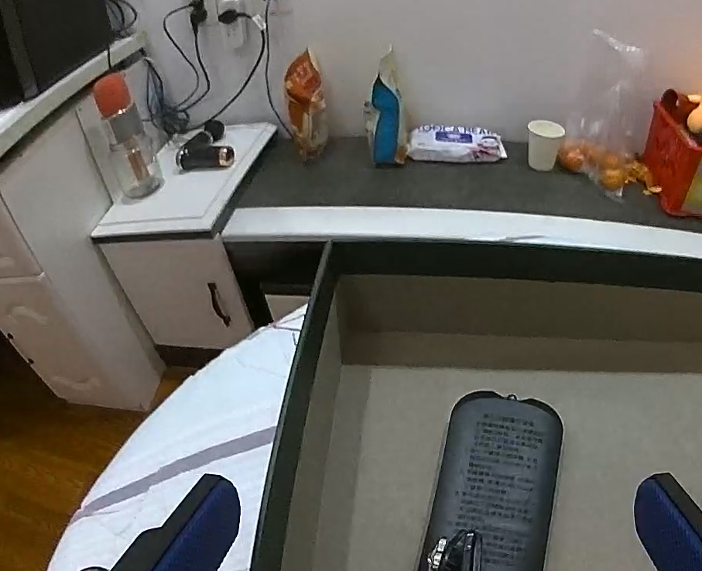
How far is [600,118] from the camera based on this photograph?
81.1 centimetres

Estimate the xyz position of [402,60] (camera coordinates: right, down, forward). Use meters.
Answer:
(0.091, -0.470, 0.917)

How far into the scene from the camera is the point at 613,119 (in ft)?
2.628

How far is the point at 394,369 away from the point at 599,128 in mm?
849

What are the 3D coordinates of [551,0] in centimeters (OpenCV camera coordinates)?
(35.6, -57.1, 75.1)

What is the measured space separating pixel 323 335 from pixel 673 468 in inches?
6.10

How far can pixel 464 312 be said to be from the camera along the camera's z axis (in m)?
0.202

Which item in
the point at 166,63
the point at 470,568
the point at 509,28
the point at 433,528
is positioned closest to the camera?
the point at 470,568

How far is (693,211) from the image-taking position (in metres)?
0.749

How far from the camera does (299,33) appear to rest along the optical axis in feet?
3.006

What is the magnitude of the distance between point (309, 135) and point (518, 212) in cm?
45.3

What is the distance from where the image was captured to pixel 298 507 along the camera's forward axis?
0.143m

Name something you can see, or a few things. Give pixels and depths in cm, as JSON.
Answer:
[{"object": "striped white tablecloth", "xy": [166, 451], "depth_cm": 19.7}]

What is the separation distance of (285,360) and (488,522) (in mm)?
122

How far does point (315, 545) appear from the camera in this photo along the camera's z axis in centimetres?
15.2

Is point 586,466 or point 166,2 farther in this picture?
point 166,2

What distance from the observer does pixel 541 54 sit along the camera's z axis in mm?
834

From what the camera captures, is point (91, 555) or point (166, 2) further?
point (166, 2)
